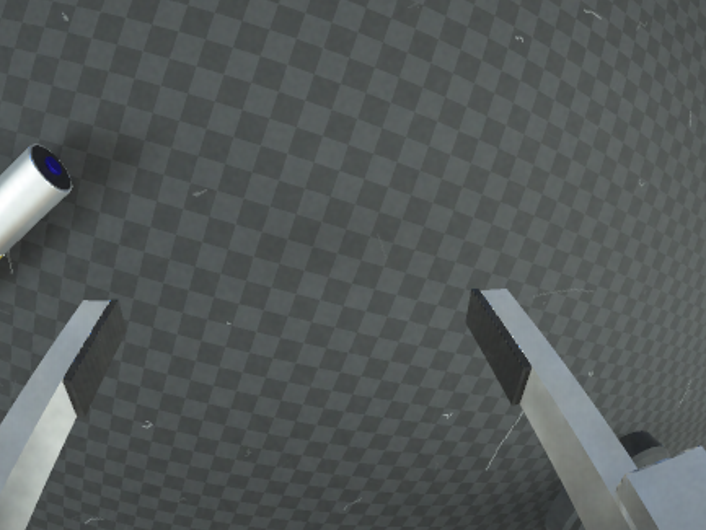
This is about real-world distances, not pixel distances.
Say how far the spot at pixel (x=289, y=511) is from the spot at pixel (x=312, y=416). ~5.6 centimetres
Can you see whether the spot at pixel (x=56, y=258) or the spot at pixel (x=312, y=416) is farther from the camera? The spot at pixel (x=312, y=416)
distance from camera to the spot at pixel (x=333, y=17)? ~12.0 centimetres
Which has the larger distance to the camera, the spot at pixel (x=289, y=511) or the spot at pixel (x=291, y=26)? The spot at pixel (x=289, y=511)
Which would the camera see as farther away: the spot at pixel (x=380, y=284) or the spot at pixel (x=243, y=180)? The spot at pixel (x=380, y=284)
